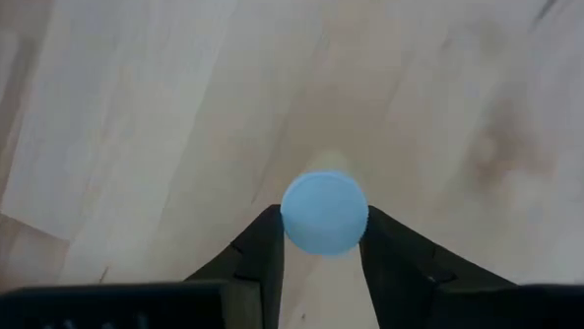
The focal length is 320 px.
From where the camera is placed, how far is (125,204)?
0.19 metres

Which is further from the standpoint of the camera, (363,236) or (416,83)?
(416,83)

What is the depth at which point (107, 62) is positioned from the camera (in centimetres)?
17.6

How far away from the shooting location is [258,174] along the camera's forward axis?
0.18 meters

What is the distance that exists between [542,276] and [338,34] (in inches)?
6.92

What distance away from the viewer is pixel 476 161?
0.559ft

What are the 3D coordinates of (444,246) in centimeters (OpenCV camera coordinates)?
(8.6, 4.7, 17.9)

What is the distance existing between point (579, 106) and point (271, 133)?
0.16 metres

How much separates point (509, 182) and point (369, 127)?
0.08 meters

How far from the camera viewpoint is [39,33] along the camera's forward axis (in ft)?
0.58

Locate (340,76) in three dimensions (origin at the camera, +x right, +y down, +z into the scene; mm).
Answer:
(25, -47, 169)

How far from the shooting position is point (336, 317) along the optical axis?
0.19 meters

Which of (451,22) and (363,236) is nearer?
(363,236)

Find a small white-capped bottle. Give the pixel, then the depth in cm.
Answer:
[322,211], 9.4 cm

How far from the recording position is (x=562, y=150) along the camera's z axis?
0.545 ft

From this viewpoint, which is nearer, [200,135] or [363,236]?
[363,236]

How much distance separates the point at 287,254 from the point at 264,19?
131 millimetres

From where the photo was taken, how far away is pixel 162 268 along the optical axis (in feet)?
0.63
